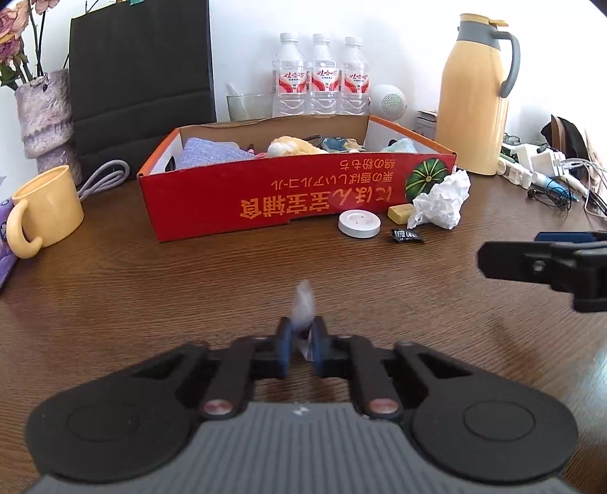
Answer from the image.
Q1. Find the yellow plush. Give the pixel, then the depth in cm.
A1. (292, 146), 28.3 centimetres

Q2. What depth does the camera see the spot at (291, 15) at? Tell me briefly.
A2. From where the picture was taken, the spot at (291, 15) is about 40.1 centimetres away.

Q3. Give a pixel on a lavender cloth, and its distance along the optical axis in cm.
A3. (207, 153), 32.4 centimetres

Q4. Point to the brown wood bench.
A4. (190, 289)

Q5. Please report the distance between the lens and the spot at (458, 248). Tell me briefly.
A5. Measured from the camera, the spot at (458, 248) is 24.9 centimetres away.

